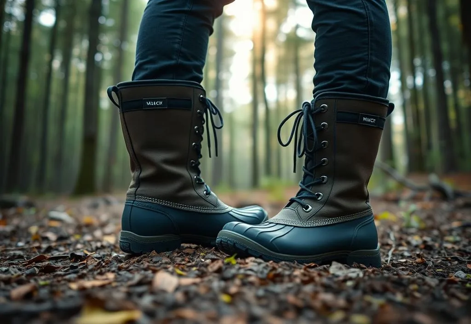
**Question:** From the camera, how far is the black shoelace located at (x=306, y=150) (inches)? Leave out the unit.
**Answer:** 29.4

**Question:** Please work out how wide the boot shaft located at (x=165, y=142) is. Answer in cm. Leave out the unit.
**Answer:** 15.3

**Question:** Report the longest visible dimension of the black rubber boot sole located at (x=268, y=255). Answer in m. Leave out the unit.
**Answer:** 0.278

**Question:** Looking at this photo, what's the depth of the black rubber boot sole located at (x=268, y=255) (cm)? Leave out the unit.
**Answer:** 69.9

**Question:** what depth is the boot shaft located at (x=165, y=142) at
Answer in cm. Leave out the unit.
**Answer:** 78.9

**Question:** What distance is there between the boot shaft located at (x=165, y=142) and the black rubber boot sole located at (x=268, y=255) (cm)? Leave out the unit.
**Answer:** 28.0

